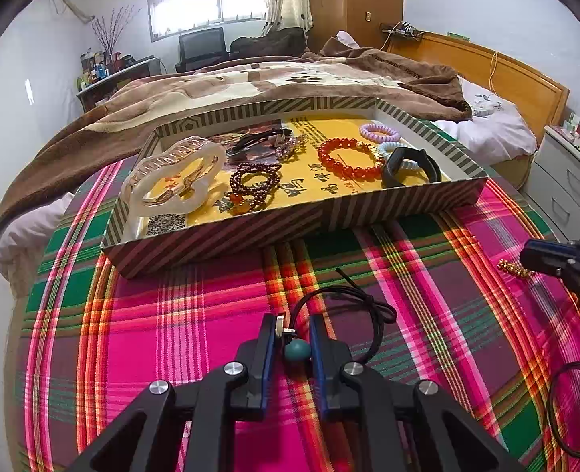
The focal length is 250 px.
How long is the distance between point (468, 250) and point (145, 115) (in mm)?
748

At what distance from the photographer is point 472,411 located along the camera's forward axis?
0.079 meters

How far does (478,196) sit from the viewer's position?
0.190m

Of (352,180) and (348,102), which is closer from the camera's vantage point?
(352,180)

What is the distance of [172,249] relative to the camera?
0.140m

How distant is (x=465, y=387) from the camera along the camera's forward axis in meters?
0.090

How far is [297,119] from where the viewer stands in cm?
32.4

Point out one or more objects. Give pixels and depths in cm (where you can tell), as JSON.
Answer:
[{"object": "gold bracelet", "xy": [514, 266]}, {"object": "white drawer cabinet", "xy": [569, 193]}, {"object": "black hair tie", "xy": [578, 409]}, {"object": "striped tray", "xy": [281, 233], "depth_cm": 15.7}, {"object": "plaid cloth", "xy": [177, 357], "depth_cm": 11.3}, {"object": "black cord necklace", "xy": [361, 309]}]

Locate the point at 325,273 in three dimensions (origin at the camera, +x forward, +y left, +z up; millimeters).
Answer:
(150, -22, -23)

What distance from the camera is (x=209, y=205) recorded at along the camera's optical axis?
0.196m

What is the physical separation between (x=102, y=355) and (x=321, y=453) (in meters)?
0.140

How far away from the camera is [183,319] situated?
129 millimetres

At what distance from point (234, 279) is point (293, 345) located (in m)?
0.060

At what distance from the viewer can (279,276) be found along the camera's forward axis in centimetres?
15.0

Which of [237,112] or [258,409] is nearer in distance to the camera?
[258,409]

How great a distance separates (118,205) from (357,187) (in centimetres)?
20.0

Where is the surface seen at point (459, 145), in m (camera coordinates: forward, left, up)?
(0.303, -0.266, 0.150)

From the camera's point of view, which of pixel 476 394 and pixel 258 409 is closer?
pixel 258 409
